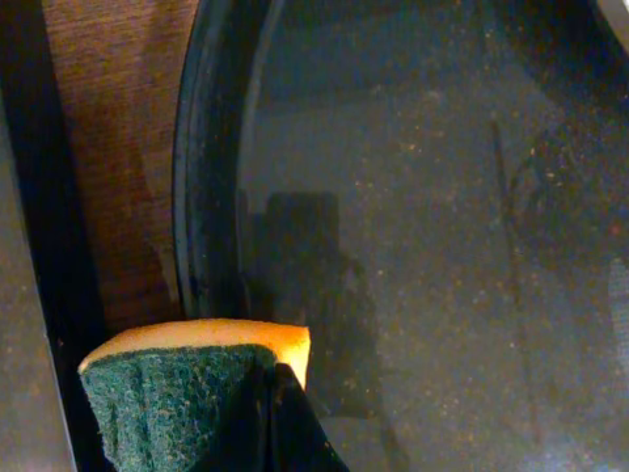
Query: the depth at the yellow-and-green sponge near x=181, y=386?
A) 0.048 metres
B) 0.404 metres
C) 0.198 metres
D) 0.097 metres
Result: D)
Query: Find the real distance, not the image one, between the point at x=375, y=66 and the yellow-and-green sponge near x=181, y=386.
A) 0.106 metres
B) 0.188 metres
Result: A)
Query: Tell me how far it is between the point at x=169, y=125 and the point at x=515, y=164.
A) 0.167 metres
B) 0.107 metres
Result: B)
